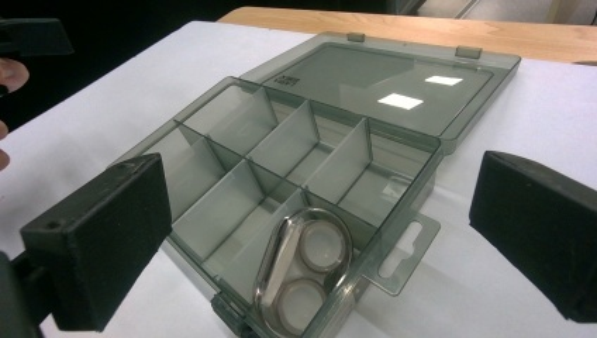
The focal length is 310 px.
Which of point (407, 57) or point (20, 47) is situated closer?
point (20, 47)

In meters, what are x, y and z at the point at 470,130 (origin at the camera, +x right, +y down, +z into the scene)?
(0.119, -0.027, 0.210)

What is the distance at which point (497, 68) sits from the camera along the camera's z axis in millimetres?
251

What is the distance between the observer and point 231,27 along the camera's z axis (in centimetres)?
47.0

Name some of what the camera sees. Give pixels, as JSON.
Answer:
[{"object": "metal double-ring clip", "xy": [303, 271]}]

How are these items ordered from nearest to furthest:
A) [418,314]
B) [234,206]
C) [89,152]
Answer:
[418,314], [234,206], [89,152]

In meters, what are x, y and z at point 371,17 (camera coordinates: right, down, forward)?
(0.101, -0.209, 0.422)

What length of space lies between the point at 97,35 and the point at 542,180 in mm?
870

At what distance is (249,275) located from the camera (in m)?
0.154

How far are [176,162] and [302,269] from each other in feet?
0.405

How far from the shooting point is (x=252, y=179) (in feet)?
0.676

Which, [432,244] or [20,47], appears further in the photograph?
[20,47]

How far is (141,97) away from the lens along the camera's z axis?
15.29 inches

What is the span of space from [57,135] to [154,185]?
15.97 inches

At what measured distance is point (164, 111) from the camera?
1.149 ft

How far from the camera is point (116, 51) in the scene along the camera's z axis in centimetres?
73.1

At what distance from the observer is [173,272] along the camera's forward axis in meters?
0.201

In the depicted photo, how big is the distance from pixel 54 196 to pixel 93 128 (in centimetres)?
10.5
